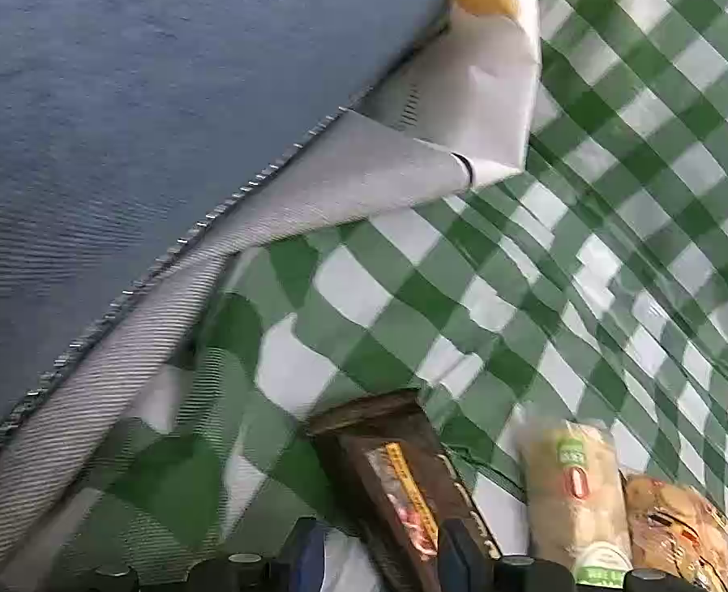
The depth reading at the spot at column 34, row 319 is 9.8 centimetres.
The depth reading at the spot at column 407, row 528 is 18.5 centimetres.
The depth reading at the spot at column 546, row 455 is 24.7 centimetres.
